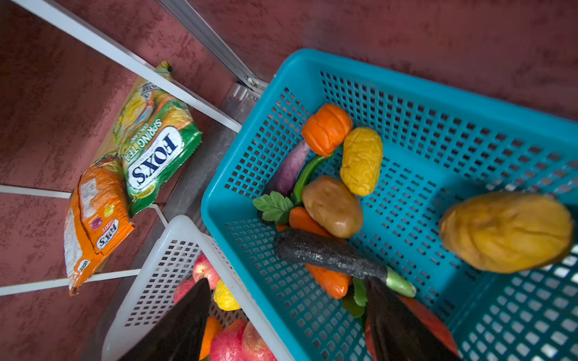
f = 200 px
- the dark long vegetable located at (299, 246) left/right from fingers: Right by 1.9 cm
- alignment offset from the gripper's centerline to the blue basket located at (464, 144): Right by 18.1 cm, up by 2.2 cm
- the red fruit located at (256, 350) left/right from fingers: Left by 3.4 cm
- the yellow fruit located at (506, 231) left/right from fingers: Right by 18.5 cm
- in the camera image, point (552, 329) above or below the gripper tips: Below
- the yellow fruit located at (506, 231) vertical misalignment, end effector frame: Down by 2.7 cm
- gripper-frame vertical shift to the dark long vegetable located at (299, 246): Down by 9.6 cm
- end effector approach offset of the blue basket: 13.0 cm
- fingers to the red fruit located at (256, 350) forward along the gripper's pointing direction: 6.7 cm
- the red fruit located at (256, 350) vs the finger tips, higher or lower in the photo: Lower
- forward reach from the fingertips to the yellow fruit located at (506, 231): 6.7 cm
